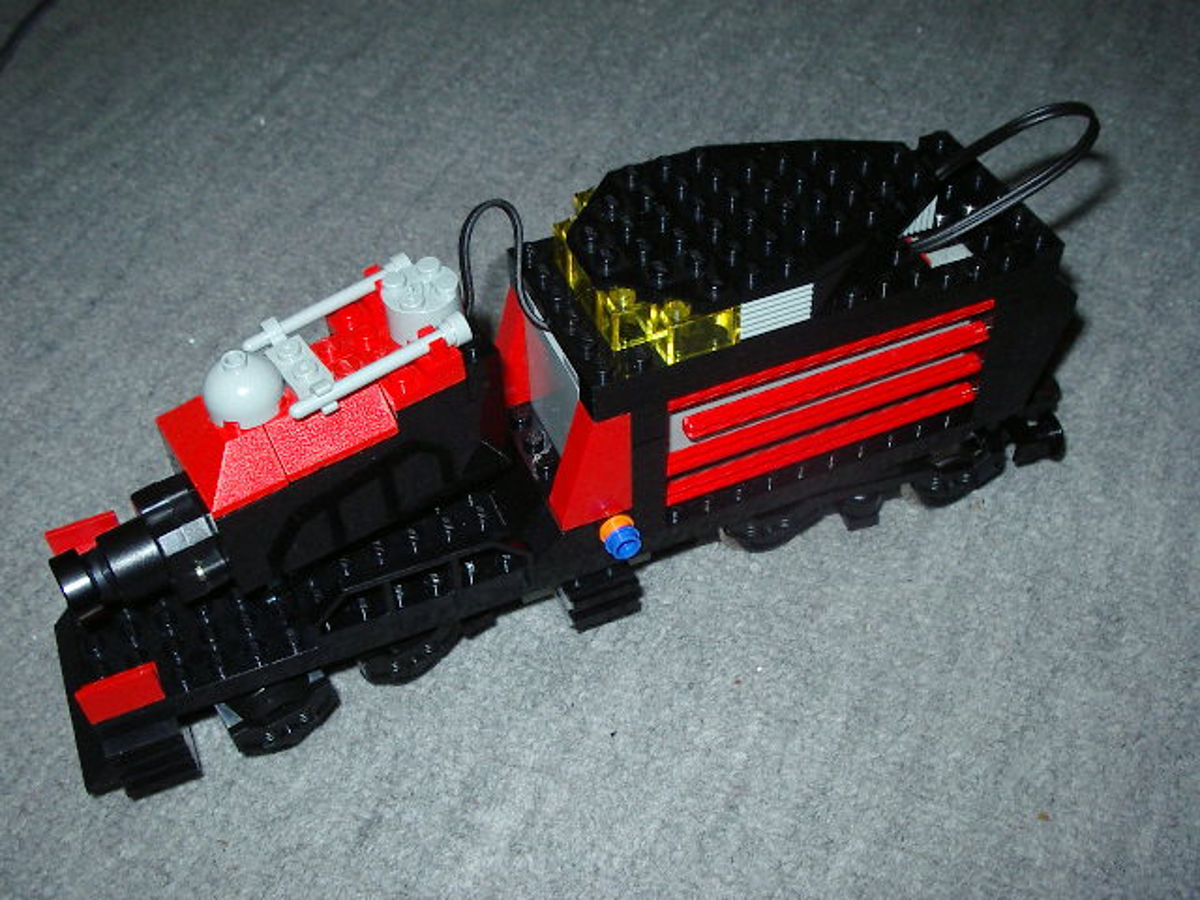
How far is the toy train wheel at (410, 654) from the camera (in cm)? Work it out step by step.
Endpoints: (361, 674), (462, 637)
Real size ≈ 2.4 cm
Apparent size = √((462 - 361)² + (674 - 637)²) = 108 px
Focal length ≈ 1320 px
Distance from the camera = focal length · real size / apparent size = 1320 · 2.4 / 108 = 29.3 cm
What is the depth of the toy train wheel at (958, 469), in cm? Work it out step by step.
Endpoints: (914, 496), (1008, 443)
Real size ≈ 2.7 cm
Apparent size = √((1008 - 914)² + (496 - 443)²) = 108 px
Distance from the camera = focal length · real size / apparent size = 1320 · 2.7 / 108 = 33.0 cm
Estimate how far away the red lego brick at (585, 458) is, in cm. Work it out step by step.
Endpoints: (612, 417), (584, 525)
Real size ≈ 2.3 cm
Apparent size = √((612 - 584)² + (525 - 417)²) = 112 px
Distance from the camera = focal length · real size / apparent size = 1320 · 2.3 / 112 = 27.1 cm
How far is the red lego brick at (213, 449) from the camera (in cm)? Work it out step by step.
Endpoints: (194, 397), (251, 503)
Real size ≈ 2.4 cm
Apparent size = √((251 - 194)² + (503 - 397)²) = 120 px
Distance from the camera = focal length · real size / apparent size = 1320 · 2.4 / 120 = 26.4 cm
